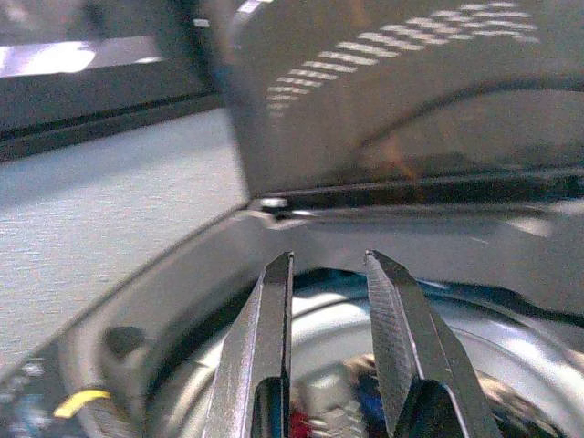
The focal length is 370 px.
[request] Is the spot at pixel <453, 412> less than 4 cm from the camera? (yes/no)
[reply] no
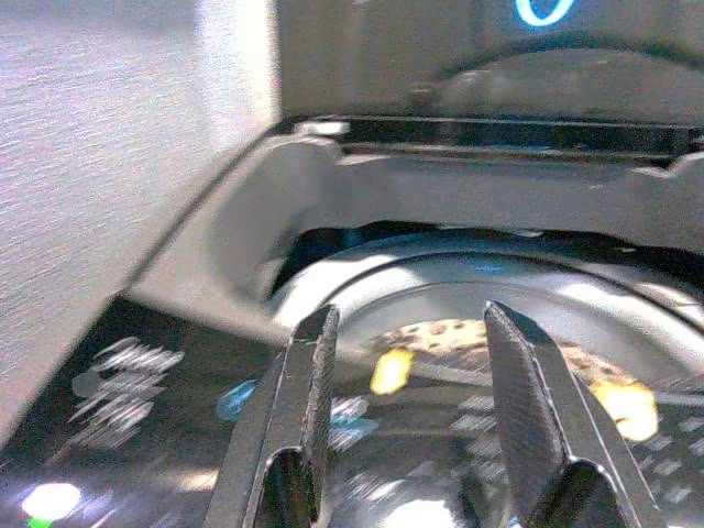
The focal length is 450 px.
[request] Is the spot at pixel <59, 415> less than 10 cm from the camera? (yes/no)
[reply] no
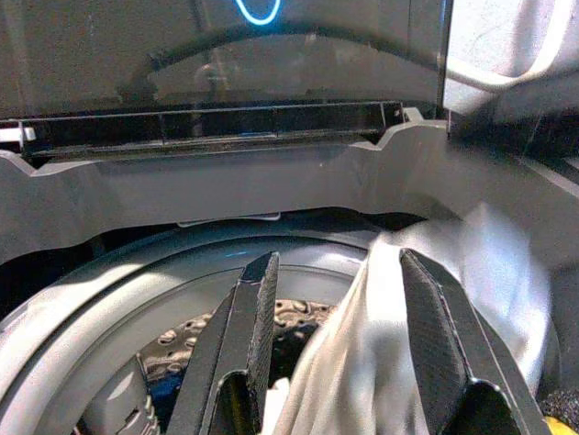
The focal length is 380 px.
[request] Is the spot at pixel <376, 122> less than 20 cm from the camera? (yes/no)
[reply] no
